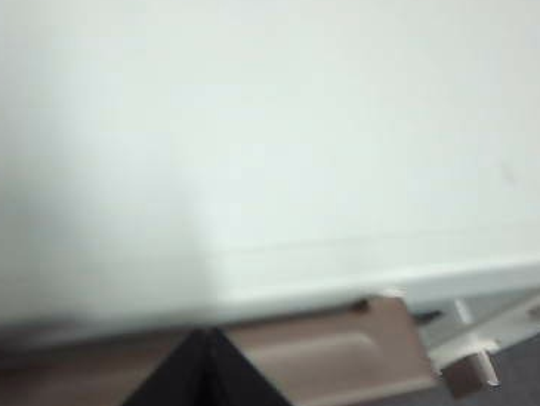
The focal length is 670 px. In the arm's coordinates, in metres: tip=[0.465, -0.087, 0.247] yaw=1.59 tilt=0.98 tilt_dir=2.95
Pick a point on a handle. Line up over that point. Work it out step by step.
Handle: pixel (95, 390)
Going straight down, the gripper lands at: (167, 399)
Error right in the picture ≈ -0.016 m
Error up in the picture ≈ 0.002 m
Picture right, in the arm's axes = (cos(yaw), sin(yaw)) = (cos(1.59), sin(1.59)) = (-0.019, 1.000)
Picture up, in the arm's axes = (-sin(yaw), cos(yaw)) = (-1.000, -0.019)
Move = error right × picture right + error up × picture up = -0.016 × (-0.019, 1.000) + 0.002 × (-1.000, -0.019) = (-0.002, -0.016) m
New position = tip + move = (0.465, -0.087) + (-0.002, -0.016) = (0.463, -0.103) m
Length of the move = √((-0.002)² + (-0.016)²) = 0.016 m
Lined up to begin with (within 0.02 m)? 0.016 < 0.02, so yes
